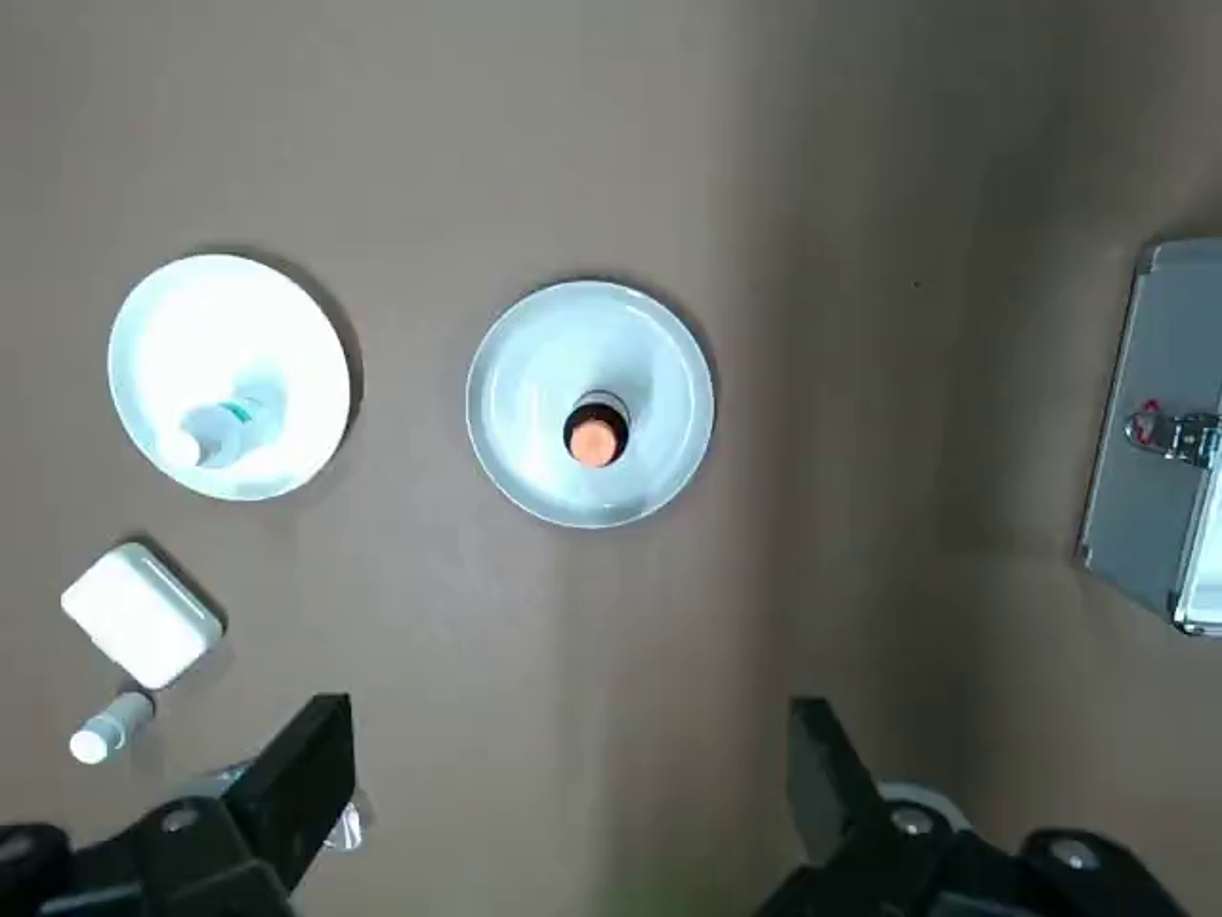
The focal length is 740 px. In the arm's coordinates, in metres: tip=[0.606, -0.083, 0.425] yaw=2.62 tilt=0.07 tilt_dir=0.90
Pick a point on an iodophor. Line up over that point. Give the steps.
Iodophor: at (596, 434)
Going straight down, the gripper lands at: (615, 448)
Gap right in the image ≈ -0.012 m
Gap up in the image ≈ 0.008 m
Image right, in the arm's axes = (cos(yaw), sin(yaw)) = (cos(2.62), sin(2.62)) = (-0.867, 0.498)
Image up, in the arm's axes = (-sin(yaw), cos(yaw)) = (-0.498, -0.867)
Move = gap right * image right + gap up * image up = -0.012 * (-0.867, 0.498) + 0.008 * (-0.498, -0.867) = (0.006, -0.013) m
Target = tip + move = (0.606, -0.083) + (0.006, -0.013) = (0.612, -0.096) m
Length of the move = sqrt(0.006^2 + (-0.013)^2) = 0.014 m
Lined up to begin with (within 0.02 m)? 0.014 < 0.02, so yes
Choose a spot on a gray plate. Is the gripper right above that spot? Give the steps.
Gray plate: at (657, 363)
Going straight down, the gripper lands at: (615, 448)
Gap right in the image ≈ 0.030 m
Gap up in the image ≈ 0.047 m
Image right, in the arm's axes = (cos(yaw), sin(yaw)) = (cos(2.62), sin(2.62)) = (-0.867, 0.498)
Image up, in the arm's axes = (-sin(yaw), cos(yaw)) = (-0.498, -0.867)
Move = gap right * image right + gap up * image up = 0.030 * (-0.867, 0.498) + 0.047 * (-0.498, -0.867) = (-0.049, -0.026) m
Target = tip + move = (0.606, -0.083) + (-0.049, -0.026) = (0.557, -0.109) m
Length of the move = sqrt((-0.049)^2 + (-0.026)^2) = 0.055 m
Lined up (within 0.02 m)? 0.055 >= 0.02, so no
